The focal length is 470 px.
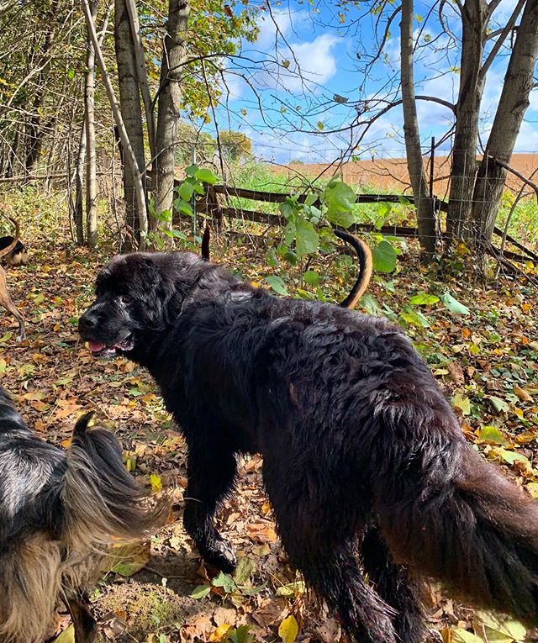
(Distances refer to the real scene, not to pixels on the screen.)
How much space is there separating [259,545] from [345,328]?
1.56 meters

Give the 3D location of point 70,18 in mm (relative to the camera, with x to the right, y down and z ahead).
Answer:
(-3959, -6044, 9297)

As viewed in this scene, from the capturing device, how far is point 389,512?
1.28 m

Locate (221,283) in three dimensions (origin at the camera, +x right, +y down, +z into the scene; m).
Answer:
(-0.26, -0.21, 2.53)

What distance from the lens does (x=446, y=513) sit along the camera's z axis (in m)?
1.17

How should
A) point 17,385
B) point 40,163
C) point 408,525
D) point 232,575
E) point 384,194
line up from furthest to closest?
point 40,163 > point 384,194 > point 17,385 > point 232,575 > point 408,525

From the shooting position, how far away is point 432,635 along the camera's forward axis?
2.06 m

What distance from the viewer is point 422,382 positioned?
1.51 metres

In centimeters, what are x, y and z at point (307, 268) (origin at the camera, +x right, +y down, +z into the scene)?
(39, -54, 474)

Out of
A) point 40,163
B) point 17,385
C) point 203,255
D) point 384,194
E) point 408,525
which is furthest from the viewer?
point 40,163

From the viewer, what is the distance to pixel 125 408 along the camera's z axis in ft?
12.9

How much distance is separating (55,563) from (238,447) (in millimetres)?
933

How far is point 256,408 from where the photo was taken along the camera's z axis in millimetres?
1799

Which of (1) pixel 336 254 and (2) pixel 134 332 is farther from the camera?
(1) pixel 336 254

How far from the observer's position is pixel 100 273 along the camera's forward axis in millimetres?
2621

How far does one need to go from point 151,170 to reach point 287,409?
5.80m

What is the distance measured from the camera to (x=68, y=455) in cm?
160

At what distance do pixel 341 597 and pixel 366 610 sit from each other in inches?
3.9

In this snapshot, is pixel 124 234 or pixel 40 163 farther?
pixel 40 163

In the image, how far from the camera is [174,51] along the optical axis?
245 inches

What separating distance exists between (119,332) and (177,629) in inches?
57.2

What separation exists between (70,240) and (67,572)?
9768mm
